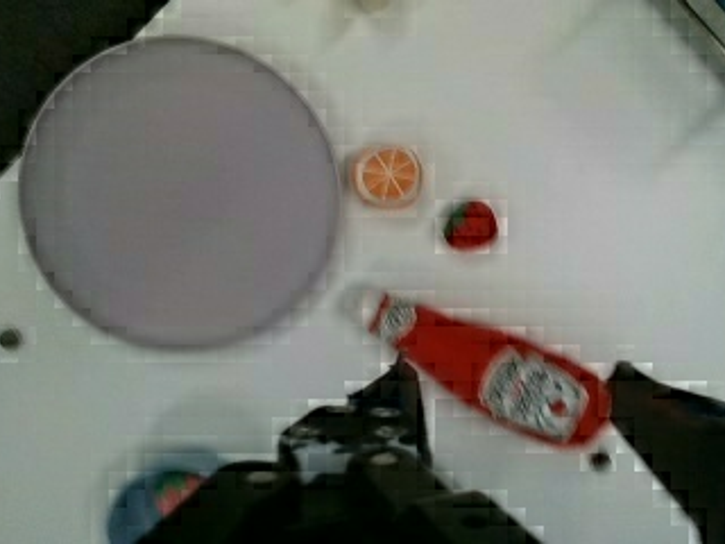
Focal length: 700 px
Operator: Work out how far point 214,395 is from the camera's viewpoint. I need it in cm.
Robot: About 56.8 cm from the camera.
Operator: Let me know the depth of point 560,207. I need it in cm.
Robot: Around 57.3 cm.
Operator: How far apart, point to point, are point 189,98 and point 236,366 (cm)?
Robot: roughly 21.7 cm
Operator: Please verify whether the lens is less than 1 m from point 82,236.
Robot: yes
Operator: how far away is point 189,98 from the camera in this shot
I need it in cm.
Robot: I'd estimate 55.9 cm.
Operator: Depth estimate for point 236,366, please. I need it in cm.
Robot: It's 56.9 cm away.
